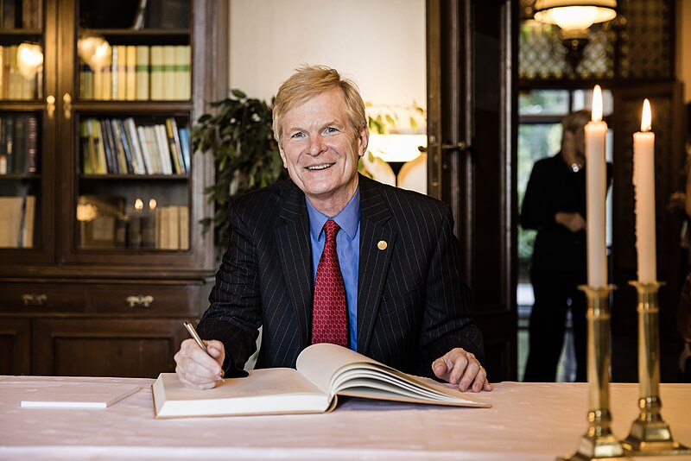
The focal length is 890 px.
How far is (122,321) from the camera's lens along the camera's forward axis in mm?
3877

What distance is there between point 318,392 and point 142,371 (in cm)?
264

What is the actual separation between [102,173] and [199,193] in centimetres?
48

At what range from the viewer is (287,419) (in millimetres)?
1327

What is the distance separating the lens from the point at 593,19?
14.8 ft

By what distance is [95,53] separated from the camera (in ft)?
13.3

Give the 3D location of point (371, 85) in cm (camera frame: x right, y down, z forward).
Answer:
(13, -69, 425)

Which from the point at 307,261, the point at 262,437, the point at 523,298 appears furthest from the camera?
the point at 523,298

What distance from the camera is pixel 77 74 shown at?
4016mm

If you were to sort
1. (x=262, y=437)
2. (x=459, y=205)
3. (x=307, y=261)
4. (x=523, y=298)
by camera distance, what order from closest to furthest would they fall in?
(x=262, y=437) → (x=307, y=261) → (x=459, y=205) → (x=523, y=298)

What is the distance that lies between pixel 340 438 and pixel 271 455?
11 centimetres

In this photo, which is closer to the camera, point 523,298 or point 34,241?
point 34,241

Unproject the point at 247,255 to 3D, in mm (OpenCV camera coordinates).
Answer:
(-232, 60, 2096)

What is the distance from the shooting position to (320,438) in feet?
3.99

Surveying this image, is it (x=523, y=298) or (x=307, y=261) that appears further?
(x=523, y=298)

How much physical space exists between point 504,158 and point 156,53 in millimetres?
1652

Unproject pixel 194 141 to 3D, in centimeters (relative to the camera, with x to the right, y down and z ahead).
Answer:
(-65, -39, 385)

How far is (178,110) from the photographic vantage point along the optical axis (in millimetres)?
3988

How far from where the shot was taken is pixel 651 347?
3.68ft

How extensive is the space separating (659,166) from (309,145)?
611 centimetres

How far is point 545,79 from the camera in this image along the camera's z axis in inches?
314

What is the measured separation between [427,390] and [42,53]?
10.4 feet

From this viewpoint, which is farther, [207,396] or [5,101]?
[5,101]
